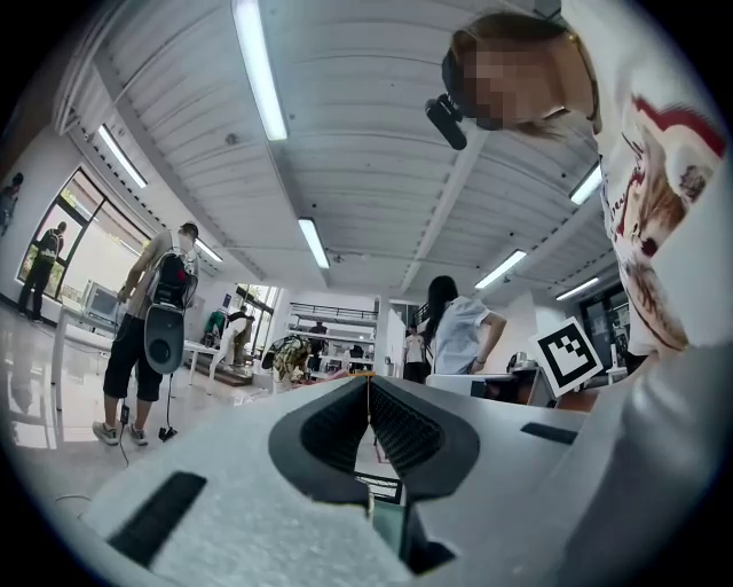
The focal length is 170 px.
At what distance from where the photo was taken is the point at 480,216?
6.846 ft

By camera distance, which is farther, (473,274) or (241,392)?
(473,274)

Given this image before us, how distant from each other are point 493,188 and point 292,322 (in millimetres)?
4782

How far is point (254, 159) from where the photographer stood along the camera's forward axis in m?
1.56

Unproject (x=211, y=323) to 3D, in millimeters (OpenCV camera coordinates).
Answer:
(-4957, 993, 4337)

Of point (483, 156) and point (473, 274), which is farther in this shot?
point (473, 274)

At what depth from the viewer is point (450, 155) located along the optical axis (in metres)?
1.42

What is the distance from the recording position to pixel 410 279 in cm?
366.1

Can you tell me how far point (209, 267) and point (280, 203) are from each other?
393.7cm

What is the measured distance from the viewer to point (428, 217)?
7.492 ft

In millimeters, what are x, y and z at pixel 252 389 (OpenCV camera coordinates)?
(-2580, 2168, 3158)

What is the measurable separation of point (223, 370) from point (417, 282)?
5329mm

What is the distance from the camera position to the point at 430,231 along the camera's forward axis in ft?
7.77

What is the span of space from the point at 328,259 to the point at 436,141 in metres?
2.32

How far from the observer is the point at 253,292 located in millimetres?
5131

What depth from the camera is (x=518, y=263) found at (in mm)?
2748

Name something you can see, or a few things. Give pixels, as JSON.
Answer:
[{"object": "ceiling strip lights", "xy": [259, 71]}]

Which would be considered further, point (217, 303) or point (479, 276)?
point (217, 303)
